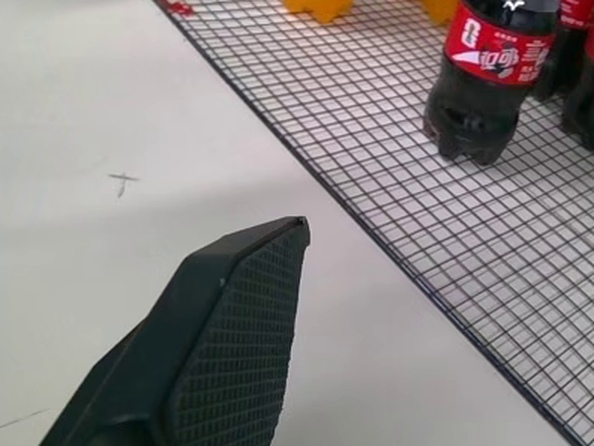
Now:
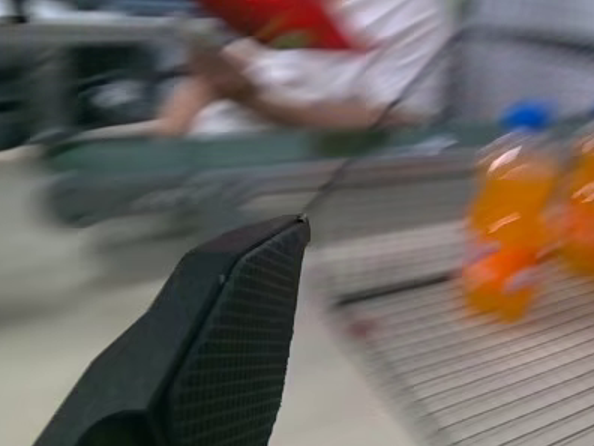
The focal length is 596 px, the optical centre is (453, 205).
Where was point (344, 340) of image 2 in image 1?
[160, 15]
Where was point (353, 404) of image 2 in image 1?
[167, 65]
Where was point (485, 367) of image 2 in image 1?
[300, 50]
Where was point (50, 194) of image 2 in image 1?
out of view
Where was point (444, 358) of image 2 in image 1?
[262, 40]
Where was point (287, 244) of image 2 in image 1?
on the gripper
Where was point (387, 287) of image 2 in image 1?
out of view
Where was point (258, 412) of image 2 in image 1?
on the gripper
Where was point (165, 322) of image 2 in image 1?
on the gripper
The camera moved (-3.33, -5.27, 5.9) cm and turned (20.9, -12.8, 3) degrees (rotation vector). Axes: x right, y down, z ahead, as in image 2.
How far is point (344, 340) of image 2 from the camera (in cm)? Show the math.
Match in image 1: (160, 15)
Lens distortion: small
Corrected for the turn = (160, 15) rotated by (-20.9, 12.8, -3) degrees = (317, 255)
Parallax in y = 255 − 340 = -85 px
Pixels from centre = 255 − 205 = 50 px
Depth = (focal length × move down − pixels from centre × move ahead) / parallax = (596 × (-5.27) − 50 × 5.9) / (-85) = (-3140.92 − 295) / (-85) = -3435.92 / (-85) = 40.4 cm
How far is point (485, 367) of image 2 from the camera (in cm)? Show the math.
Match in image 1: (300, 50)
Lens distortion: small
Corrected for the turn = (300, 50) rotated by (-20.9, 12.8, -3) degrees = (438, 277)
Parallax in y = 277 − 367 = -90 px
Pixels from centre = 277 − 205 = 72 px
Depth = (focal length × move down − pixels from centre × move ahead) / parallax = (596 × (-5.27) − 72 × 5.9) / (-90) = (-3140.92 − 424.8) / (-90) = -3565.72 / (-90) = 39.6 cm
